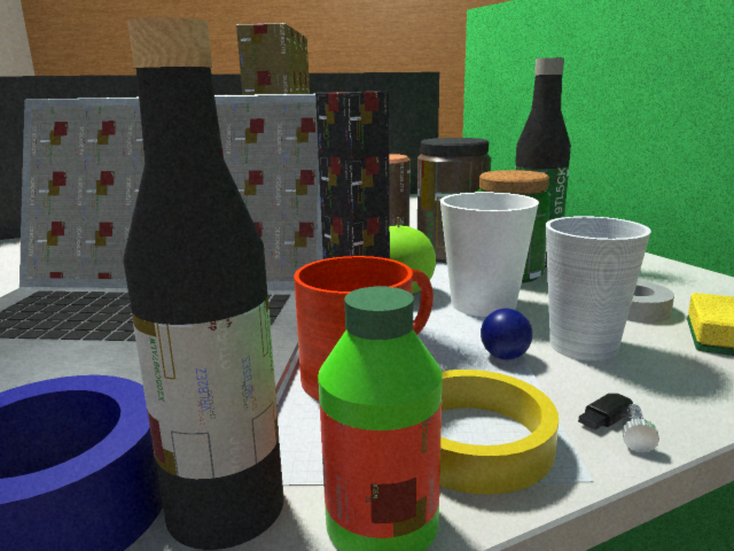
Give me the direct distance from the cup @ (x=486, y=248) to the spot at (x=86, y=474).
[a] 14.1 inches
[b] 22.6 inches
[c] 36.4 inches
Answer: a
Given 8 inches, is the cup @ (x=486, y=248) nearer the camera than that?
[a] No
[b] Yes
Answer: a
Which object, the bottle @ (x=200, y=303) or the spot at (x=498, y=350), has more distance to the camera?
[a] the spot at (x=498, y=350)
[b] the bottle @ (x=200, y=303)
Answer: a
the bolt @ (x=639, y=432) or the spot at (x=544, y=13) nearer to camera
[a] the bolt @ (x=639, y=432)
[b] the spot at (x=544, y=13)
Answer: a
